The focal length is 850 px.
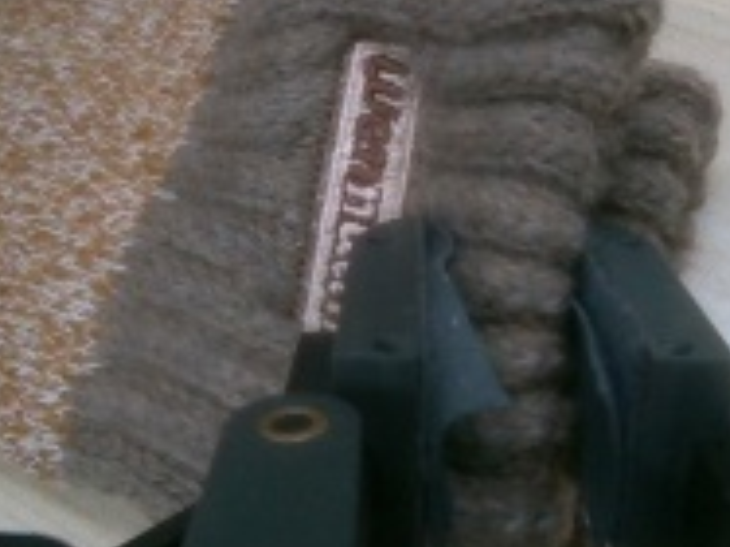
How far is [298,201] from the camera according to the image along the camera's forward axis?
11.5 centimetres

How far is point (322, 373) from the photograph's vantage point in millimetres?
81

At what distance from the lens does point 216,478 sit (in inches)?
2.48

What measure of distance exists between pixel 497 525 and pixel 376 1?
0.068 m

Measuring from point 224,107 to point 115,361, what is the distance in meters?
0.043

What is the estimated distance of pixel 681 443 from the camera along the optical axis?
0.236ft

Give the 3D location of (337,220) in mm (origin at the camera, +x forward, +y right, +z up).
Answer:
(110, -3, 7)

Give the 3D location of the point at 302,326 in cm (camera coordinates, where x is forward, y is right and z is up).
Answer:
(10.8, -0.8, -0.7)

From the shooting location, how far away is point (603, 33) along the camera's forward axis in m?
0.092

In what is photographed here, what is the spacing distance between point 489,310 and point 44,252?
0.304 feet

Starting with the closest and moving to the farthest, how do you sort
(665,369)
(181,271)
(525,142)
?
1. (665,369)
2. (525,142)
3. (181,271)

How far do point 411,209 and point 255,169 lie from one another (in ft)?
0.092

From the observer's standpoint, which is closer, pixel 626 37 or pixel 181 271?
pixel 626 37

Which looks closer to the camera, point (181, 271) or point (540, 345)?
point (540, 345)

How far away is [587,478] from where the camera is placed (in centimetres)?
8.3

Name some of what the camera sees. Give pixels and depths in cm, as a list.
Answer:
- ribbed brown cuff (470, 80): 9.9 cm
- small label (361, 177): 11.1 cm

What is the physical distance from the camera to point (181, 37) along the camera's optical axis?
0.543 feet

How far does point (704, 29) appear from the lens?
0.144m
